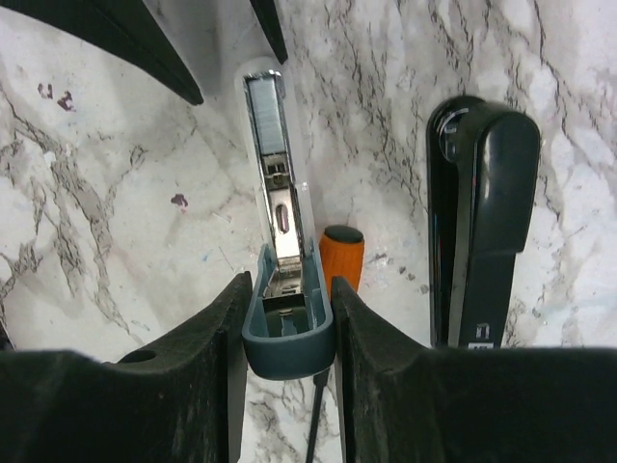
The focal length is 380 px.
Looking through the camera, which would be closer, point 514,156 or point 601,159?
point 514,156

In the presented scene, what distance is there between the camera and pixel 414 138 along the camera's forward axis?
0.20 meters

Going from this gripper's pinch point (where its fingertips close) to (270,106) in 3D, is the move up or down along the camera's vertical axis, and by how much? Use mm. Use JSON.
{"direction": "up", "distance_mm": 80}

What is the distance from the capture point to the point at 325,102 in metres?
0.20

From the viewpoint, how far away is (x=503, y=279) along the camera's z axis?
18.0 centimetres

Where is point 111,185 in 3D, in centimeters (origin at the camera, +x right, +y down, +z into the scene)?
(-11.6, -2.8, 21.7)

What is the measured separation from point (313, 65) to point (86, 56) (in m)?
0.12

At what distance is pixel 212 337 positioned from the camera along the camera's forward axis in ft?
0.28

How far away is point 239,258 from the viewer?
0.23m

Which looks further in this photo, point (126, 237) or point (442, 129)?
point (126, 237)

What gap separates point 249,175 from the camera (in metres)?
0.21

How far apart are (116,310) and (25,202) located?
0.08 m

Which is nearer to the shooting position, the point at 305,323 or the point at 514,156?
the point at 305,323

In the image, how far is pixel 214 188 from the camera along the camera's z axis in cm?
21.6

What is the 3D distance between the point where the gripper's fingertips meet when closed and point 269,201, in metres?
0.05

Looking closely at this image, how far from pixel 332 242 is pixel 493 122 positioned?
9.2cm

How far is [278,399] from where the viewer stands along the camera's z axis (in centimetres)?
25.8

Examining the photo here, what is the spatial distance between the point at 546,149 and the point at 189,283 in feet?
0.72

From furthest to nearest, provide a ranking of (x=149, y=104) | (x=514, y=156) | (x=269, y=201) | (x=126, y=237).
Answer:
(x=126, y=237), (x=149, y=104), (x=269, y=201), (x=514, y=156)

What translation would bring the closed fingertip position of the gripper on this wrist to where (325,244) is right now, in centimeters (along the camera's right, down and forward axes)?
(1.3, -1.4, 4.9)

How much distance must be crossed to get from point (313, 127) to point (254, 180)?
44 millimetres

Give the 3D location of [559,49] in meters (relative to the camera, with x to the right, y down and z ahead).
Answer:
(0.127, -0.094, 0.191)

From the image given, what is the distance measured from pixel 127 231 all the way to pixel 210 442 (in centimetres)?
18.2

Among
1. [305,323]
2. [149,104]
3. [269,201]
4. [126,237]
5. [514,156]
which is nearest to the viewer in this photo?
[305,323]

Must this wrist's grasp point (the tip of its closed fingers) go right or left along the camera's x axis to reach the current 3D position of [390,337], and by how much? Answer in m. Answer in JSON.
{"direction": "right", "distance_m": 0.024}

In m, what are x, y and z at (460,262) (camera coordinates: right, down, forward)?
(0.074, 0.014, 0.187)

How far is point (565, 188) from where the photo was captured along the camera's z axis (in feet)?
0.69
